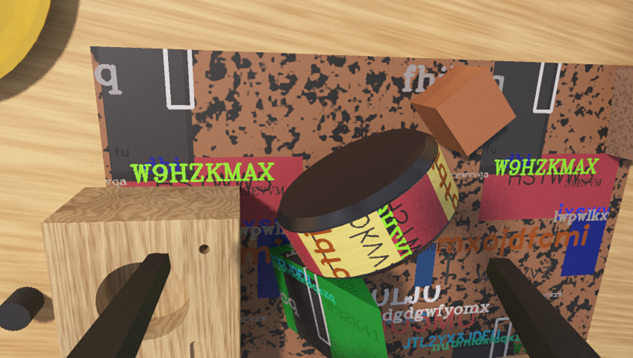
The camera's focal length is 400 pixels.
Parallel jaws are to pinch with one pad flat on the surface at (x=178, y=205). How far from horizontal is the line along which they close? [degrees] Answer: 0 degrees
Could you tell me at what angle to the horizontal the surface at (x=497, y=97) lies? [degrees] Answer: 0 degrees
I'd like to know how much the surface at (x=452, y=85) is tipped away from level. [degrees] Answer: 90 degrees
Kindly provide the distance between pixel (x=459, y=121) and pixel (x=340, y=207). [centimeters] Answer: 9 cm
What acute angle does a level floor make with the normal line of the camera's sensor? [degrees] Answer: 71 degrees
